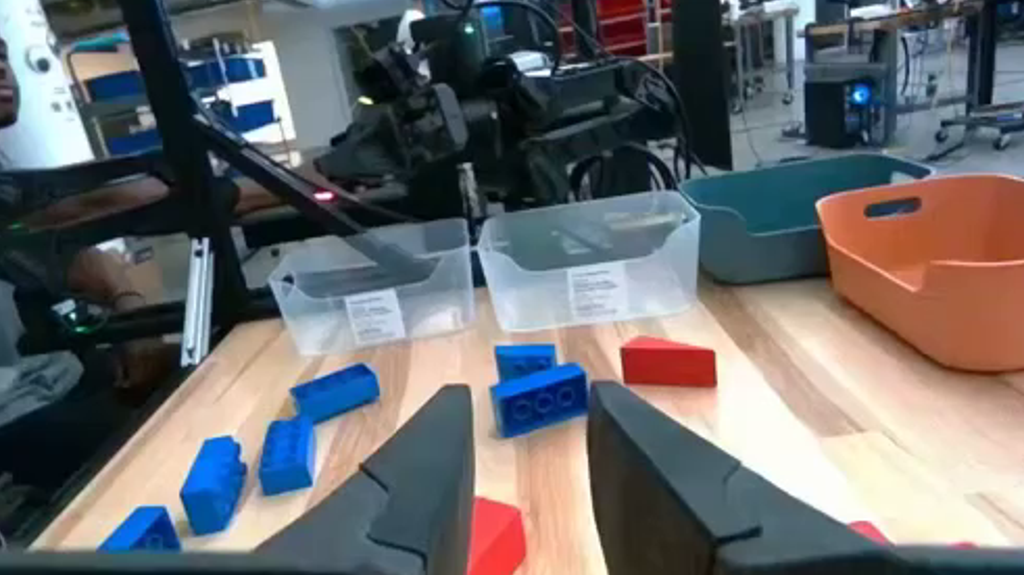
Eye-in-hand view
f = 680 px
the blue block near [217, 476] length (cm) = 6.5
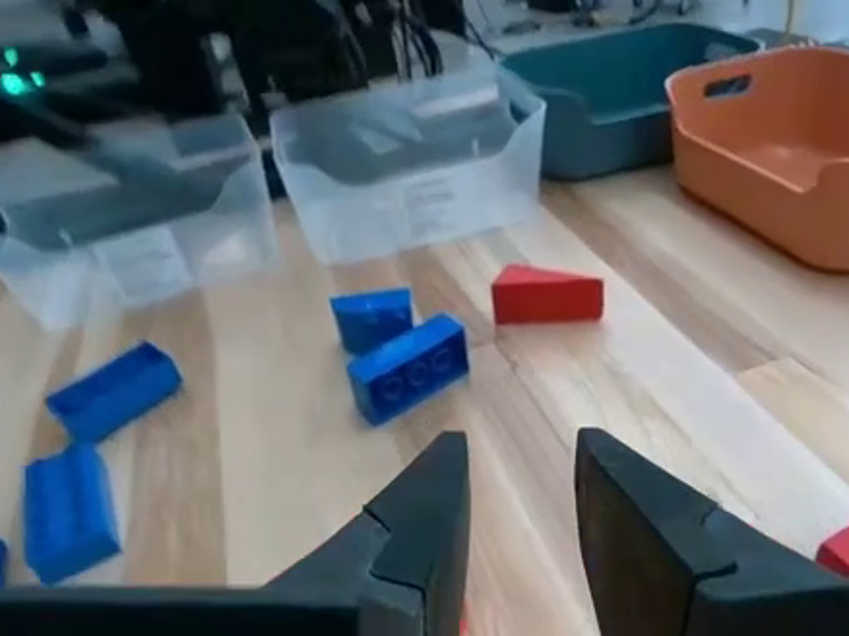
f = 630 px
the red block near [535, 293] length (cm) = 6.3
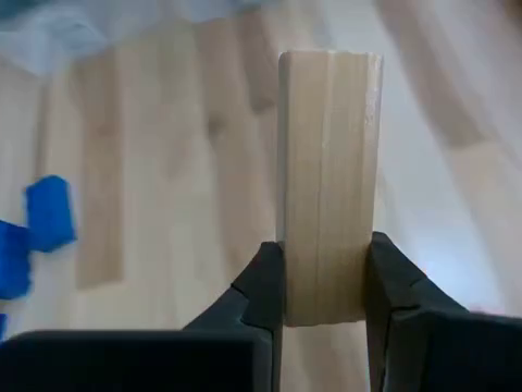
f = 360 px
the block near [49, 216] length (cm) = 6.7
